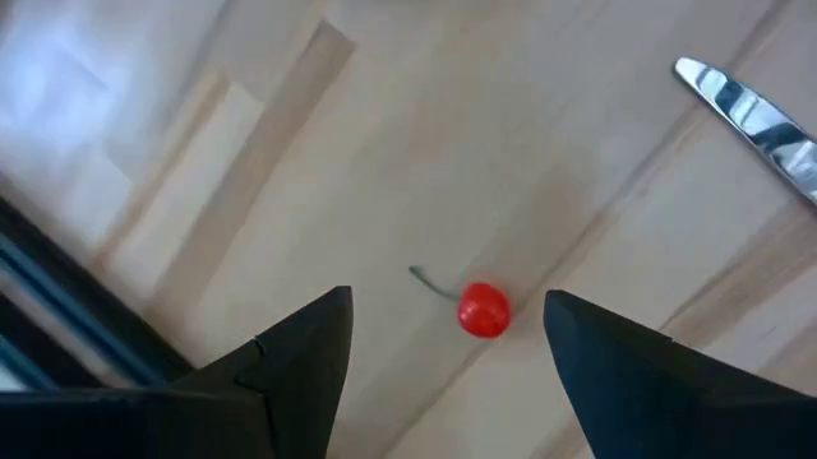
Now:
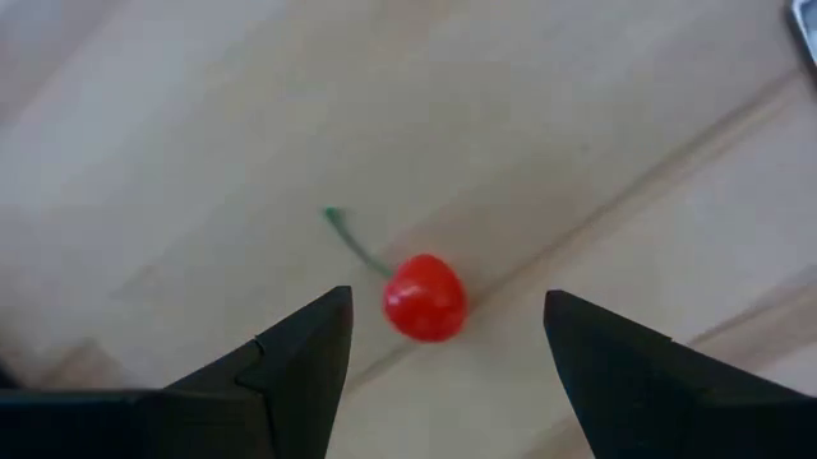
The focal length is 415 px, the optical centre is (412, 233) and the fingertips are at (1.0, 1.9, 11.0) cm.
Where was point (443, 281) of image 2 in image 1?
[492, 297]
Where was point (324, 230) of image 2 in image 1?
[411, 280]
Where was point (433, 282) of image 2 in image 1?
[485, 300]
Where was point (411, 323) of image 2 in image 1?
[478, 329]
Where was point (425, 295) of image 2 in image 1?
[482, 309]
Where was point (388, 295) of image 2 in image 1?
[460, 313]
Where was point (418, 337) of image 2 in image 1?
[484, 338]
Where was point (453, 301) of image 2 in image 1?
[502, 310]
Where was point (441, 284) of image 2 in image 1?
[491, 300]
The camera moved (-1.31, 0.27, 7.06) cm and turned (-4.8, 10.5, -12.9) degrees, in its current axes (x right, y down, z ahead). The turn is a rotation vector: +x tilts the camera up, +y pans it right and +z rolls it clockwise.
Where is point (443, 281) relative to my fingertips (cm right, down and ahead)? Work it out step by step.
Match in image 1: (492, 297)
Lens distortion: small
Without the rotation = (492, 297) rotated by (4.8, -10.5, 12.9) degrees = (403, 269)
Shift in x = 403 − 443 = -40 px
Pixels from centre = 403 − 412 = -9 px
Depth = (focal length × move right − pixels from centre × move ahead) ÷ shift = (415 × (-1.31) − (-9) × 7.06) ÷ (-40) = (-543.65 − (-63.54)) ÷ (-40) = -480.11 ÷ (-40) = 12.0 cm
Right of the camera = (x − centre x) × depth ÷ focal length = (443 − 412) × 12.0 ÷ 415 = 0.9 cm
Down from the camera = (y − centre y) × depth ÷ focal length = (281 − 233) × 12.0 ÷ 415 = 1.4 cm
Offset = (right, down, depth) − fingertips = (0.9, 1.4, 12.0) − (1.0, 1.9, 11.0) = (-0.1, -0.5, 1.0) cm
Between the fingers? maybe
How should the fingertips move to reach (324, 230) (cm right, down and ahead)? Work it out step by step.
Match in image 1: (411, 280)
Lens distortion: small
Without the rotation = (411, 280) rotated by (4.8, -10.5, 12.9) degrees = (328, 236)
Shift in y = 236 − 230 = 6 px, too small to triangulate
Depth by eye ≈ 13.2 cm
Right of the camera = (x − centre x) × depth ÷ focal length = (324 − 412) × 13.2 ÷ 415 = -2.8 cm
Down from the camera = (y − centre y) × depth ÷ focal length = (230 − 233) × 13.2 ÷ 415 = -0.1 cm
Offset = (right, down, depth) − fingertips = (-2.8, -0.1, 13.2) − (1.0, 1.9, 11.0) = (-3.8, -2.0, 2.2) cm
Between the fingers? no
